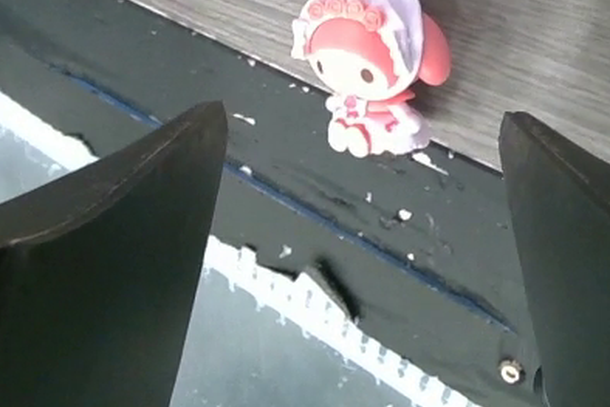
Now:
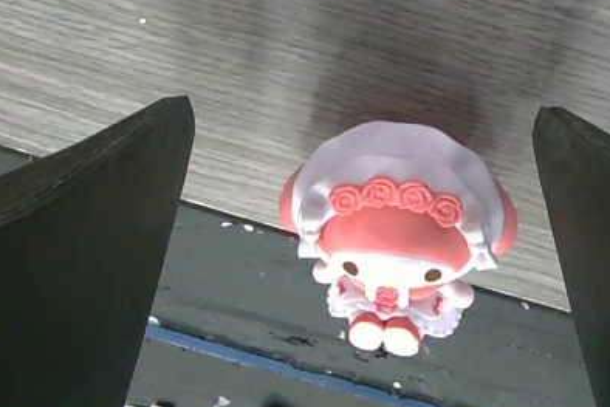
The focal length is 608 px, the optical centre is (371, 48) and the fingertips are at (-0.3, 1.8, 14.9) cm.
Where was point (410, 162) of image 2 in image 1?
out of view
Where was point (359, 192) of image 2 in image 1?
[323, 4]
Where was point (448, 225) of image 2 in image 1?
[371, 29]
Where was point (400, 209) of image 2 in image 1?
[346, 19]
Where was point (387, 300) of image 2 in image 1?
[350, 106]
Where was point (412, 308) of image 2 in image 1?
[369, 119]
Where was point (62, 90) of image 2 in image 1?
out of view
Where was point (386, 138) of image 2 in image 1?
out of view
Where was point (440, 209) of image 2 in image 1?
[368, 18]
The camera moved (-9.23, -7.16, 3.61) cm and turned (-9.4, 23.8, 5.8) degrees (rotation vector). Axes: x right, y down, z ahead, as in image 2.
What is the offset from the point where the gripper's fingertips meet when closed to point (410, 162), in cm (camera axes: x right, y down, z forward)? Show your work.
In image 1: out of view, so can't triangulate
Depth by eye ≈ 13.8 cm
Right of the camera = (x − centre x) × depth ÷ focal length = (410 − 371) × 13.8 ÷ 608 = 0.9 cm
Down from the camera = (y − centre y) × depth ÷ focal length = (162 − 48) × 13.8 ÷ 608 = 2.6 cm
Offset = (right, down, depth) − fingertips = (0.9, 2.6, 13.8) − (-0.3, 1.8, 14.9) = (1.2, 0.8, -1.1) cm
Between the fingers? yes
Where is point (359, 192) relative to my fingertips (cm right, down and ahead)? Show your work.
In image 1: (323, 4)
Lens distortion: small
Corrected for the turn = (323, 4) rotated by (9.4, -23.8, -5.8) degrees = (27, -93)
Disparity in x = 27 − 359 = -332 px
Pixels from centre = 27 − 371 = -344 px
Depth = (focal length × move right − pixels from centre × move ahead) ÷ disparity = (608 × (-9.23) − (-344) × 3.61) ÷ (-332) = (-5611.84 − (-1241.84)) ÷ (-332) = -4370 ÷ (-332) = 13.2 cm
Right of the camera = (x − centre x) × depth ÷ focal length = (359 − 371) × 13.2 ÷ 608 = -0.3 cm
Down from the camera = (y − centre y) × depth ÷ focal length = (192 − 48) × 13.2 ÷ 608 = 3.1 cm
Offset = (right, down, depth) − fingertips = (-0.3, 3.1, 13.2) − (-0.3, 1.8, 14.9) = (0.0, 1.3, -1.7) cm
Between the fingers? yes
